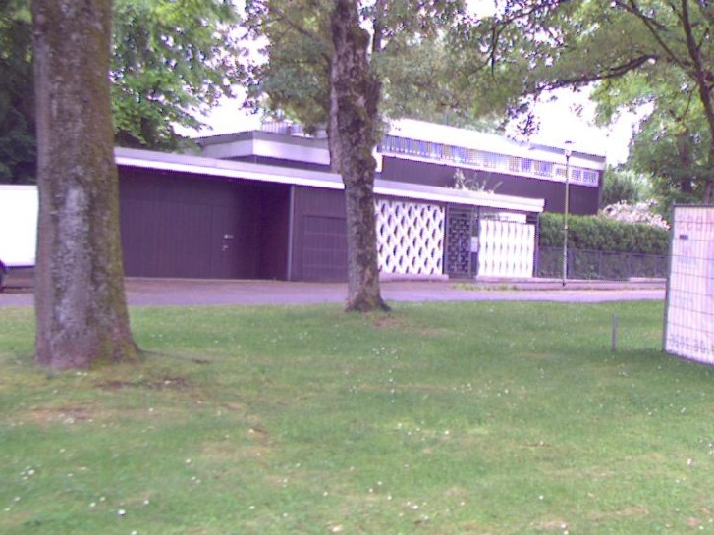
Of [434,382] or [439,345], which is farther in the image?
[439,345]

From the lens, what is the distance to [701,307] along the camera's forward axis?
1100 centimetres

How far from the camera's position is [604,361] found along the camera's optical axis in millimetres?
10623

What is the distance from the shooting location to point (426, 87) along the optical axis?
3203cm

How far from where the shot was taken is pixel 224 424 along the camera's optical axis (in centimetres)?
672

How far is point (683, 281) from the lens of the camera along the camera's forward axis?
1144cm

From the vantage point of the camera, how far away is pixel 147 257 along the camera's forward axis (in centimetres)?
2925

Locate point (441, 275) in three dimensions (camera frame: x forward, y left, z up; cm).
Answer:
(3424, -302, -27)

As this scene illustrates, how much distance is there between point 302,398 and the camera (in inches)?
306

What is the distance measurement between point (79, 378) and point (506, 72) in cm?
1133

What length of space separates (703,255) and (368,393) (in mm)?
4967

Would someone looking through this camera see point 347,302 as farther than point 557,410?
Yes

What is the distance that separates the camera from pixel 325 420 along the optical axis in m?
7.06

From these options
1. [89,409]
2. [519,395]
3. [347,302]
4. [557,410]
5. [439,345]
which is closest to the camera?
[89,409]

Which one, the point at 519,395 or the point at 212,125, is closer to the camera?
the point at 519,395

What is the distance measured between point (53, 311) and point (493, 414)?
11.7 ft

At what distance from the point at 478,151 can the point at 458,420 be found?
37286 mm

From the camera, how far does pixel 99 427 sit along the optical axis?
21.2 ft

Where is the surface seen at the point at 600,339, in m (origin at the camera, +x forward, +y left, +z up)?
(12.57, -3.21, -0.91)

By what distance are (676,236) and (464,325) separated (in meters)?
3.18

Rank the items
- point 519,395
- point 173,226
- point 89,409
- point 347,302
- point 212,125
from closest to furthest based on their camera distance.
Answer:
point 89,409
point 519,395
point 347,302
point 173,226
point 212,125

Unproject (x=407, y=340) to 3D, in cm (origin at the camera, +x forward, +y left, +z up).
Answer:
(1192, -63, -86)

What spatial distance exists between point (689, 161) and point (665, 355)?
138 feet
